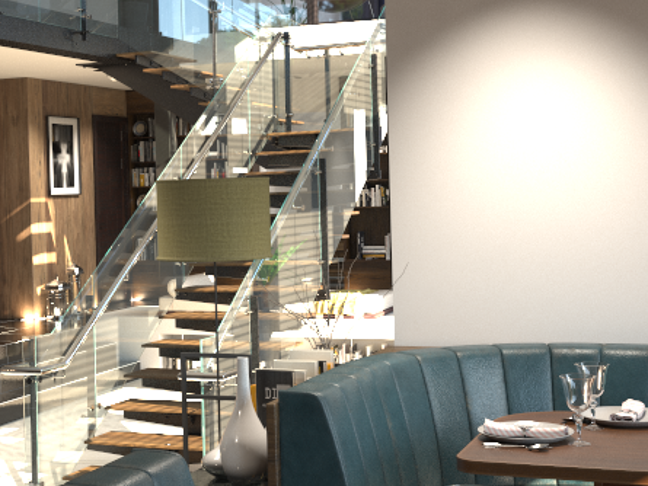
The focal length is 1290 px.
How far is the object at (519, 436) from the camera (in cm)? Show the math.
Edges: (478, 431), (569, 437)
Real size ≈ 26.3 cm
Size in the image = √((569 − 478)² + (437 − 431)²) = 91 px
Distance from the camera = focal length × real size / size in the image = 1290 × 26.3 / 91 = 372.8 cm
